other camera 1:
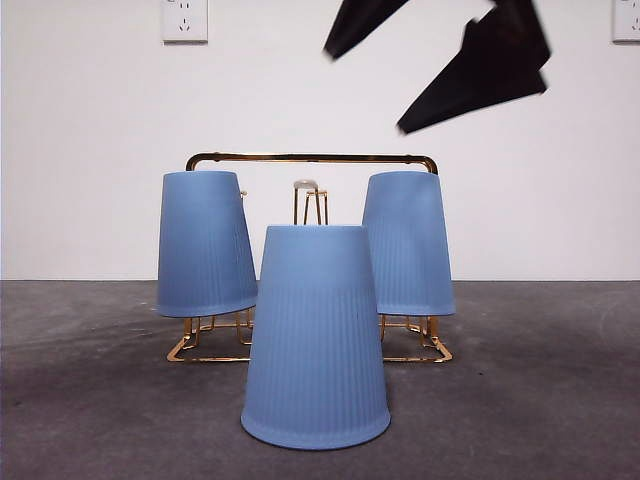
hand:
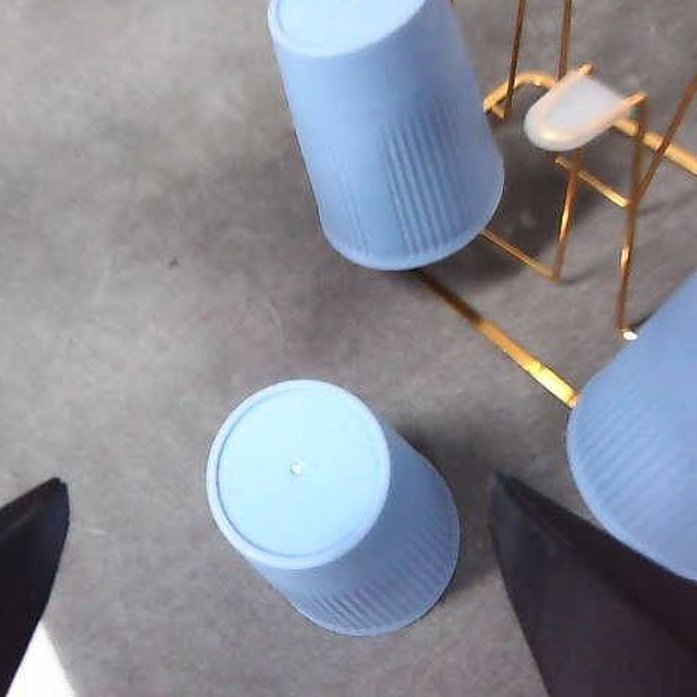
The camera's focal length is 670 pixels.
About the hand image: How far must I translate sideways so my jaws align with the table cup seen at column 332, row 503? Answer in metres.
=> 0.015m to the right
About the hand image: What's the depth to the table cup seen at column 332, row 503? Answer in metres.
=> About 0.191m
